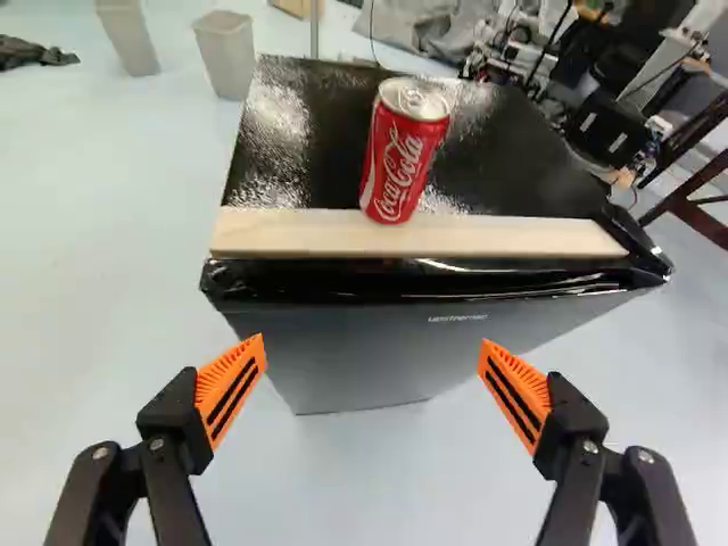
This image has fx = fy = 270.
[request] Can you see whether the pale wooden strip or the red can is farther from the camera? Use a full sentence.
[reply] Seen from the camera, of the pale wooden strip and the red can the further one is the pale wooden strip.
[request] The pale wooden strip, length end to end? Use a full sentence.
[reply] In the real world, the longest dimension of the pale wooden strip is about 42.5 cm.
[request] Estimate depth: the black fridge. Use a full sentence.
[reply] Measured from the camera, the black fridge is 34.0 cm away.
